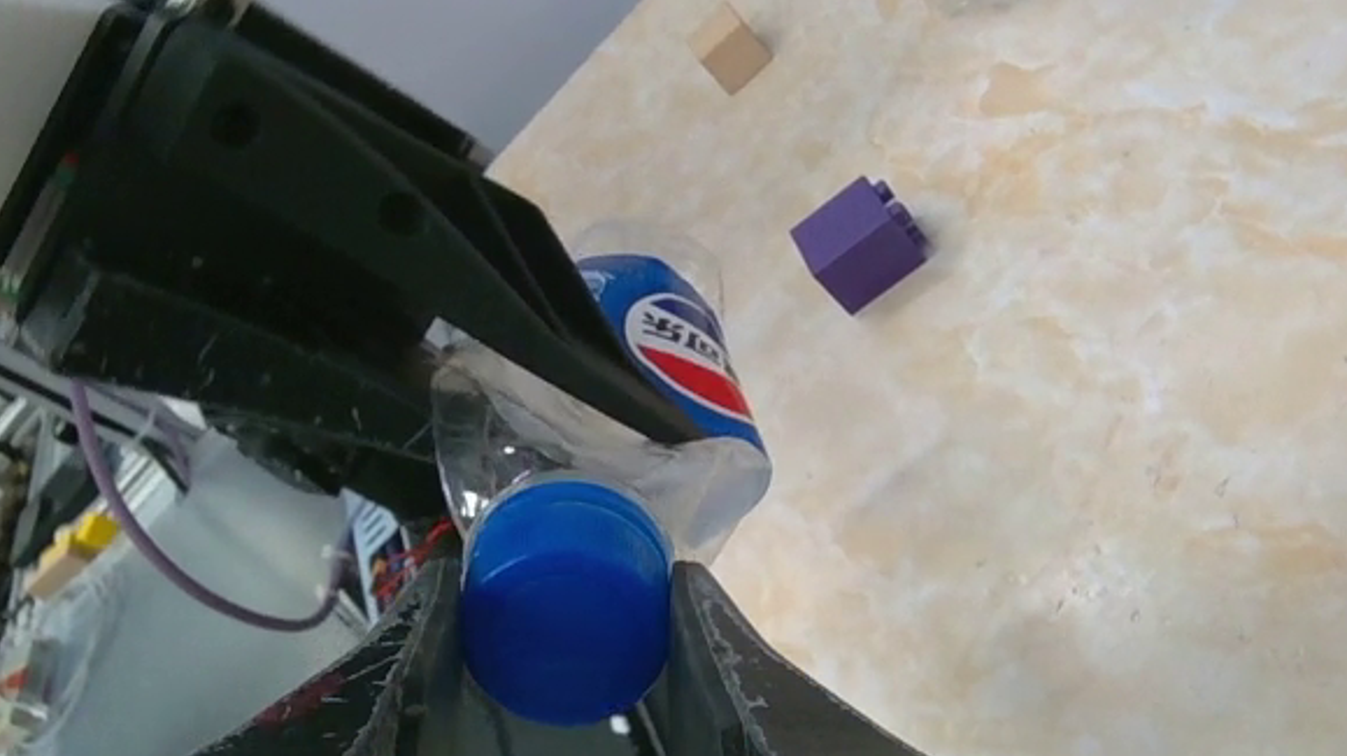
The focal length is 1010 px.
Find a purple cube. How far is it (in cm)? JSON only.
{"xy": [864, 245], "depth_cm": 39.8}
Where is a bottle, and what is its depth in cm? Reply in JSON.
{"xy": [582, 505], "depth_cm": 14.0}
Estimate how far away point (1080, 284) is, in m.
0.358
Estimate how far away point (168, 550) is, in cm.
78.2
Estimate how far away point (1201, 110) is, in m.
0.356
